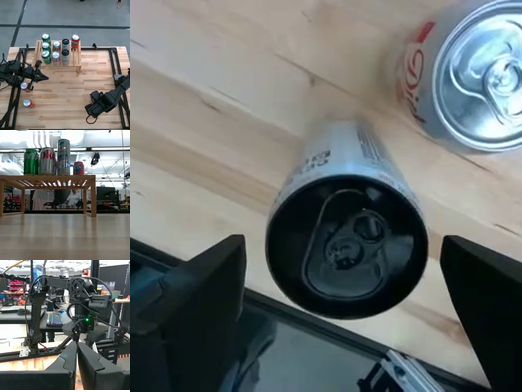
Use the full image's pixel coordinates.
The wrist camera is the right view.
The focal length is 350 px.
depth to the black-topped can @ (347, 227): 0.110 metres.
the silver-topped can @ (492, 72) z-depth: 0.127 metres.
the spot at pixel (462, 270) z distance from camera: 0.095 metres.
distance camera to the spot at pixel (352, 232): 0.111 metres.
the spot at pixel (189, 226) distance from lens: 0.292 metres.
the spot at pixel (312, 319) z distance from camera: 0.321 metres.
the spot at pixel (218, 209)/the spot at pixel (337, 79) farther from lens: The spot at pixel (218, 209).
range the silver-topped can @ (492, 72) to the spot at pixel (189, 226): 0.249 metres.
